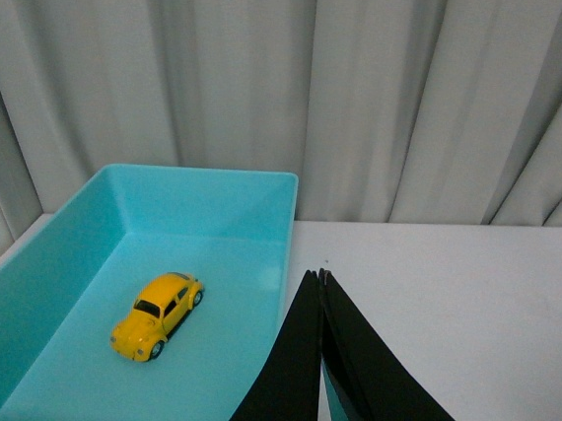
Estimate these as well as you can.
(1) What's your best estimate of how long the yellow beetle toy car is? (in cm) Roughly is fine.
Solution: 10 centimetres
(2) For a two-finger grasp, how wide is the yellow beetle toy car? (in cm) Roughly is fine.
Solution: 5 centimetres
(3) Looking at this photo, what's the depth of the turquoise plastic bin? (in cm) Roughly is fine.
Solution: 37 centimetres
